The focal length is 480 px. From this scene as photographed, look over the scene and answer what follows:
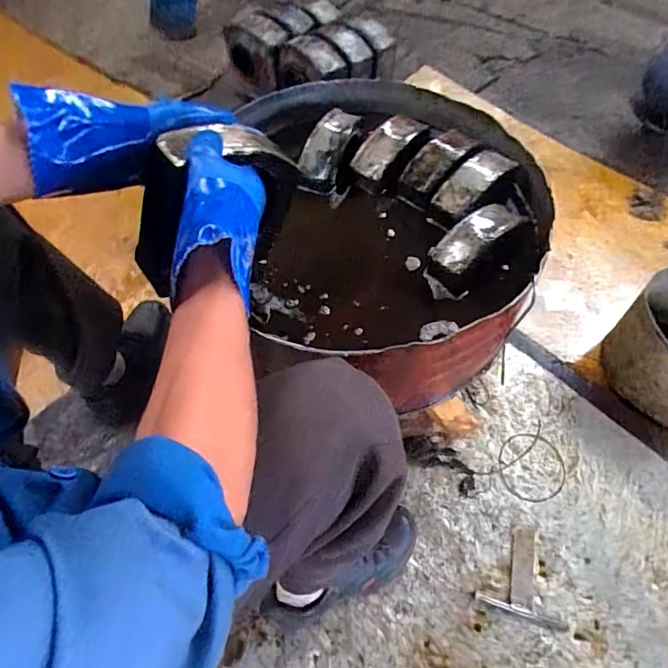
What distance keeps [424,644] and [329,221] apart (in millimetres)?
671

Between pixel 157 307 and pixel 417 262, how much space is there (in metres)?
0.568

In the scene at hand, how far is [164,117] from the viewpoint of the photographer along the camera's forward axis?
19.21 inches

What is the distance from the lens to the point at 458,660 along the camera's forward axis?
2.419 ft

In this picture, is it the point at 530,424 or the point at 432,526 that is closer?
the point at 432,526

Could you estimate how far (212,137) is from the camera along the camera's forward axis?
19.25 inches

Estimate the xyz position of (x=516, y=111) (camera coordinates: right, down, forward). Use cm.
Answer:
(50.9, -62.3, 135.0)

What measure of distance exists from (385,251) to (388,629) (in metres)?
0.585

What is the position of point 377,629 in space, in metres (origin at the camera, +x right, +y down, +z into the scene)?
(0.067, 0.457, 0.745)

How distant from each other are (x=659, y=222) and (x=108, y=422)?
1.315 m

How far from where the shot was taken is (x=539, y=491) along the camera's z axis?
2.794 ft

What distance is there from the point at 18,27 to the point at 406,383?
178.7 cm

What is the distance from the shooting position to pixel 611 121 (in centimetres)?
128.8

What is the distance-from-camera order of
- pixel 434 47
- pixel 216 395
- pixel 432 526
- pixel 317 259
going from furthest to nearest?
1. pixel 434 47
2. pixel 432 526
3. pixel 317 259
4. pixel 216 395

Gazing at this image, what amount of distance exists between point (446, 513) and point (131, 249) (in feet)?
3.046

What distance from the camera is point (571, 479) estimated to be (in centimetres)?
85.8

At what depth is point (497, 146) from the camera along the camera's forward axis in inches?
29.21

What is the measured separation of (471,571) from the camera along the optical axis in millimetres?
790

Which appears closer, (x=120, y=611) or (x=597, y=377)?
(x=120, y=611)

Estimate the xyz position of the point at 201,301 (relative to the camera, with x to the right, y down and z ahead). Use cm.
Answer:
(-10.6, -2.6, 38.6)

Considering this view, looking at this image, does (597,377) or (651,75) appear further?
(651,75)

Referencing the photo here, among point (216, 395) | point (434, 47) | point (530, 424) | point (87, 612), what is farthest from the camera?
point (434, 47)

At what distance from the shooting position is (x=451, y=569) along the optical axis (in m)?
0.789
